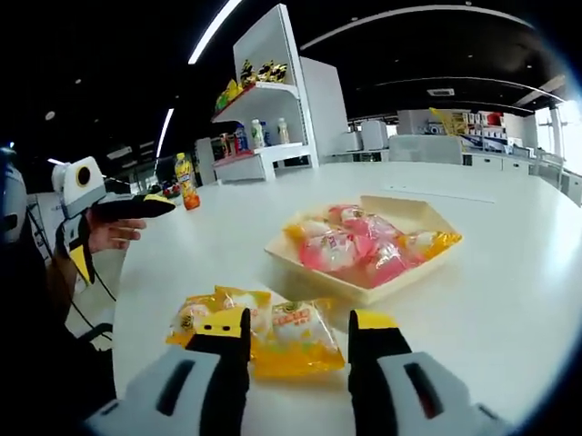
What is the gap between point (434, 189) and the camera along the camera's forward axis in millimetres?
377

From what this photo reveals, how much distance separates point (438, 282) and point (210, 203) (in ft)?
2.451

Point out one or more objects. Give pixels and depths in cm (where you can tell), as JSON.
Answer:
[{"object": "tan square bowl", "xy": [361, 292], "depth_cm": 11.3}, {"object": "white counter", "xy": [509, 300]}, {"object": "yellow-wrapped marshmallow packet", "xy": [293, 339], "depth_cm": 9.9}]

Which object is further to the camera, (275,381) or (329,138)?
(329,138)

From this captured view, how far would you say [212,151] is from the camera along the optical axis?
6061 millimetres

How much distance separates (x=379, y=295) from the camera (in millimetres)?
120

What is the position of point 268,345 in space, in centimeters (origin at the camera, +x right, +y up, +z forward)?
(-1.9, -7.9, 10.0)

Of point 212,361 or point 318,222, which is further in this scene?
point 318,222

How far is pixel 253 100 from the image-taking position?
3.267 ft

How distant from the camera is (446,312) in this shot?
3.99 inches

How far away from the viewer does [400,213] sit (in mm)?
251

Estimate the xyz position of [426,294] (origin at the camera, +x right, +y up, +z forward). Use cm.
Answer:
(10.7, -6.4, 12.6)

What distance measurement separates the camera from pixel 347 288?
0.395ft

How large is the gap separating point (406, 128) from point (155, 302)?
7150mm

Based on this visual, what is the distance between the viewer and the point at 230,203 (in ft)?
1.994

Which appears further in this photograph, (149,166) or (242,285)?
(149,166)

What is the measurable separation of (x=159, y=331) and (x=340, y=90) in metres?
3.946

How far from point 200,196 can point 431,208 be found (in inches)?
40.86
